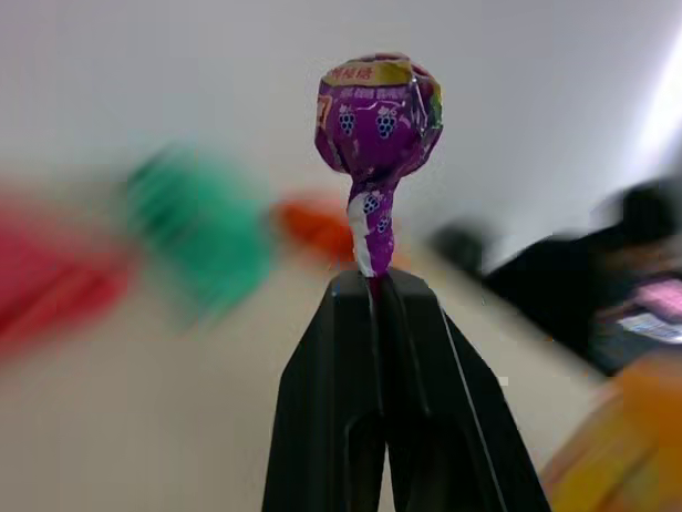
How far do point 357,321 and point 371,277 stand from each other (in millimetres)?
21

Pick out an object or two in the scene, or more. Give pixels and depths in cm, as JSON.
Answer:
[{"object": "purple lollipop", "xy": [375, 130], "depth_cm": 8.5}]

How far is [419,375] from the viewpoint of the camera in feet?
0.205

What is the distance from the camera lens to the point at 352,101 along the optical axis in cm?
8.7

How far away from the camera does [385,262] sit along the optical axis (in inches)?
3.58

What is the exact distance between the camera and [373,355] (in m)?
0.065

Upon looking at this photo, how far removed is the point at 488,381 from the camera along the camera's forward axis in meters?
0.064

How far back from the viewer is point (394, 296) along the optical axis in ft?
0.255

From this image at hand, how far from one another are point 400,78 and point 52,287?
0.287 meters

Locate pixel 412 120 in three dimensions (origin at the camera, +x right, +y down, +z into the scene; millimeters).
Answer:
(14, -27, 87)

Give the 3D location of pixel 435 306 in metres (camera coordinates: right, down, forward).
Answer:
(0.016, 0.009, 0.075)

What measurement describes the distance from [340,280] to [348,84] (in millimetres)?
41

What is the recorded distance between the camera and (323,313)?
74mm

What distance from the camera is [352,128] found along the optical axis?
0.086 meters
